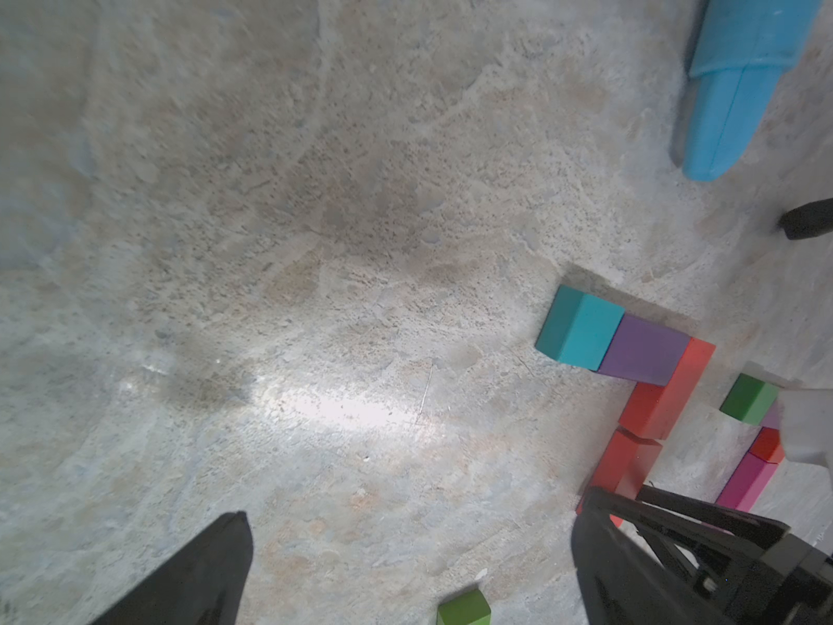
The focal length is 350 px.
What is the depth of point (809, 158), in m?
0.20
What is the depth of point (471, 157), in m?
0.12
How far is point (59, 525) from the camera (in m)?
0.11
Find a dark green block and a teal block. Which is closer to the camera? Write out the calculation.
Dark green block: pixel (747, 397), depth: about 24.4 cm
Teal block: pixel (578, 326), depth: about 14.8 cm
Compare the depths: 14.8 < 24.4
Answer: teal block
